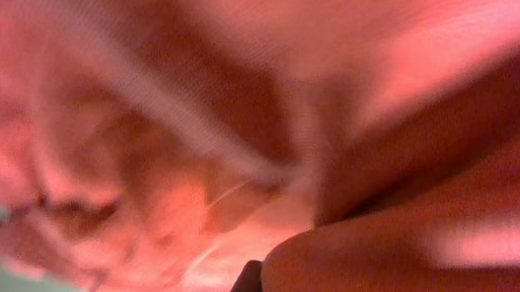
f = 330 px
end effector to the fabric at (169, 102) axial (inches) = 1.0
gripper-frame up/down to the fabric at (169, 102) (inches; use signs: + is up) = 1.7
left or right the fabric at (169, 102) = left
